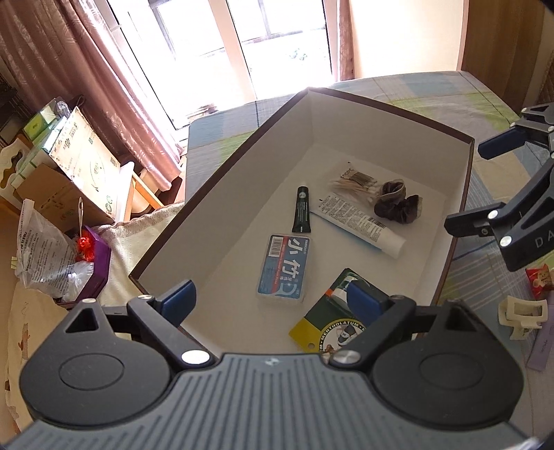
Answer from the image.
After rotating the image 180 degrees, does the dark scrunchie appear to the left of the dark green tube near (302,209)? Yes
Sweeping across the picture rightward, which of the dark scrunchie or the dark green tube near (302,209) gets touched last? The dark scrunchie
Viewing this photo on a small screen that starts at the top and scrolls down, which of the white tube near (356,223) or the green-yellow Mentholatum card near (336,318) comes into view last? The green-yellow Mentholatum card
